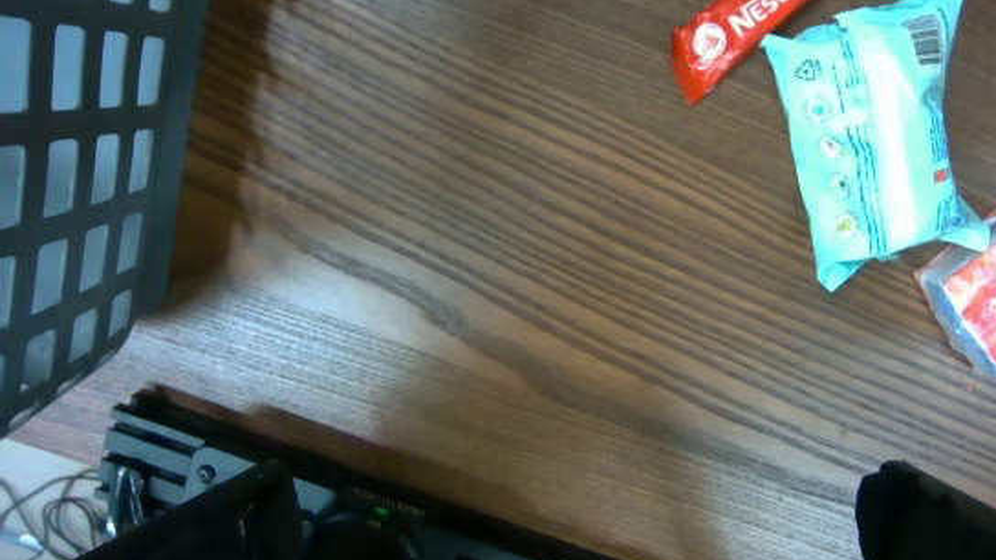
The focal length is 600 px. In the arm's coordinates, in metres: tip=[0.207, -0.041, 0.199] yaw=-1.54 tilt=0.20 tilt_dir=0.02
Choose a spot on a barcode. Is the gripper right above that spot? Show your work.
Barcode: at (925, 28)
Spot straight below the gripper: (585, 241)
Gap right in the picture ≈ 0.141 m
Gap up in the picture ≈ 0.099 m
Picture right, in the arm's axes = (cos(yaw), sin(yaw)) = (cos(-1.54), sin(-1.54)) = (0.031, -1.000)
Picture up, in the arm's axes = (-sin(yaw), cos(yaw)) = (1.000, 0.031)
Move = gap right × picture right + gap up × picture up = 0.141 × (0.031, -1.000) + 0.099 × (1.000, 0.031) = (0.103, -0.138) m
Goal = tip + move = (0.207, -0.041) + (0.103, -0.138) = (0.310, -0.179) m
Length of the move = √(0.103² + (-0.138)²) = 0.172 m
Lined up (within 0.02 m)? 0.172 ≥ 0.02, so no
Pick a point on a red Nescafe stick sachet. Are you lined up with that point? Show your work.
Red Nescafe stick sachet: at (725, 32)
Spot straight below the gripper: (585, 241)
Gap right in the picture ≈ 0.063 m
Gap up in the picture ≈ 0.099 m
Picture right, in the arm's axes = (cos(yaw), sin(yaw)) = (cos(-1.54), sin(-1.54)) = (0.031, -1.000)
Picture up, in the arm's axes = (-sin(yaw), cos(yaw)) = (1.000, 0.031)
Move = gap right × picture right + gap up × picture up = 0.063 × (0.031, -1.000) + 0.099 × (1.000, 0.031) = (0.101, -0.060) m
Goal = tip + move = (0.207, -0.041) + (0.101, -0.060) = (0.308, -0.101) m
Length of the move = √(0.101² + (-0.060)²) = 0.117 m
Lined up (within 0.02 m)? 0.117 ≥ 0.02, so no
